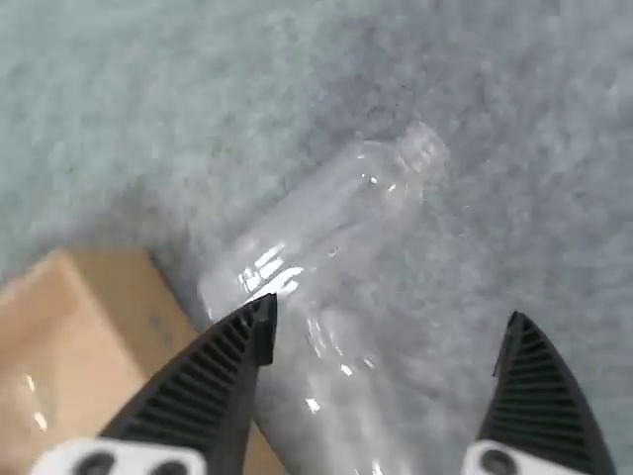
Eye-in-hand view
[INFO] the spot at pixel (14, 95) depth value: 25.9 centimetres
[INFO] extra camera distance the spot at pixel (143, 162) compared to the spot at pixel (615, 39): 4.9 centimetres
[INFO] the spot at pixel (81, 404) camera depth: 23.8 centimetres
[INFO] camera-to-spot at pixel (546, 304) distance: 18.8 centimetres
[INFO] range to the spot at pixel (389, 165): 20.3 centimetres
